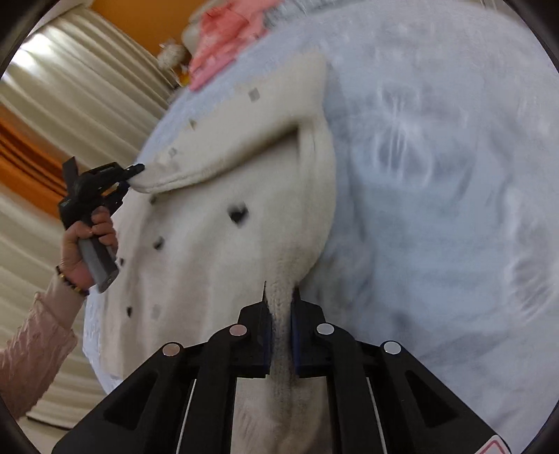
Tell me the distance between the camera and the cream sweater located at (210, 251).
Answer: 192 millimeters
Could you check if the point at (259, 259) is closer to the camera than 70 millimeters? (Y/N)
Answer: N
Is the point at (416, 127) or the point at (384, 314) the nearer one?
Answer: The point at (384, 314)
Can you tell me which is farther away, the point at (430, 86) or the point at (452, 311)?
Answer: The point at (430, 86)
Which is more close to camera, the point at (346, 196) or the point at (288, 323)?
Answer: The point at (288, 323)
